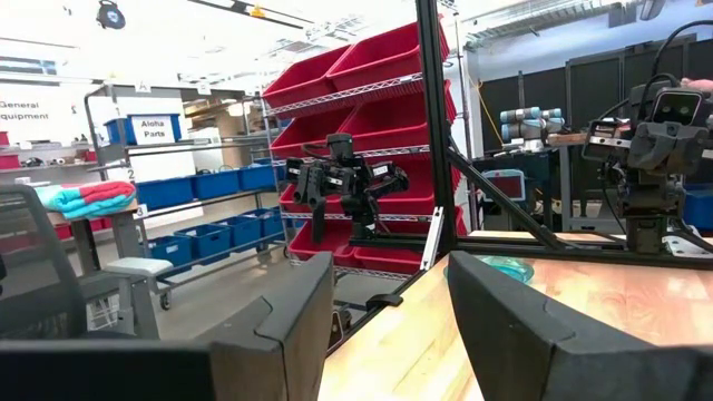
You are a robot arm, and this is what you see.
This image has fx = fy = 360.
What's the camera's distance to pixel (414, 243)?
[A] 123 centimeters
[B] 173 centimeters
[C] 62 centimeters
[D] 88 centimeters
D
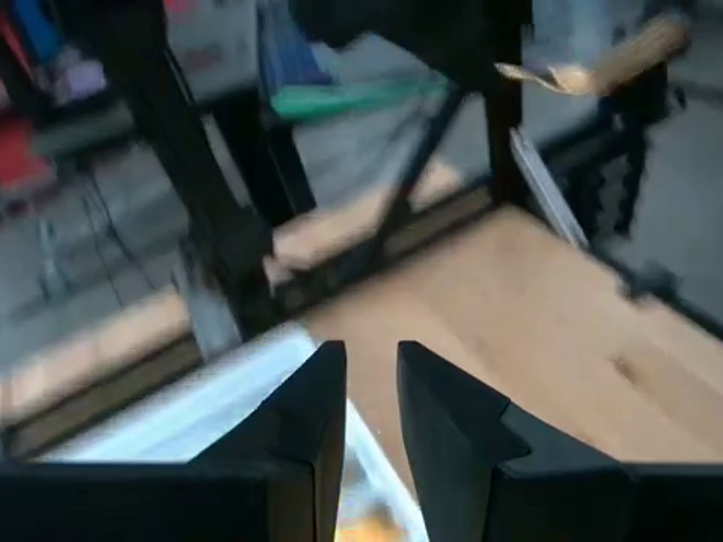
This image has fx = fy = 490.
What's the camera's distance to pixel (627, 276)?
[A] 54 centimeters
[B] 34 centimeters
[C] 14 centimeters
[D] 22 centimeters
A
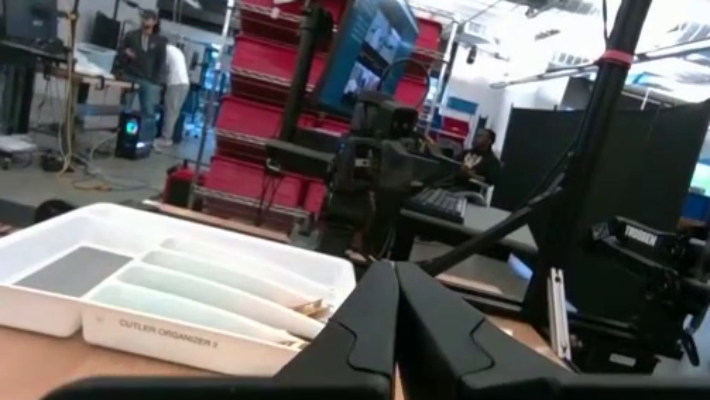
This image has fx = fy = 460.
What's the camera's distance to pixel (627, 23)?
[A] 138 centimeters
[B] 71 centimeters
B
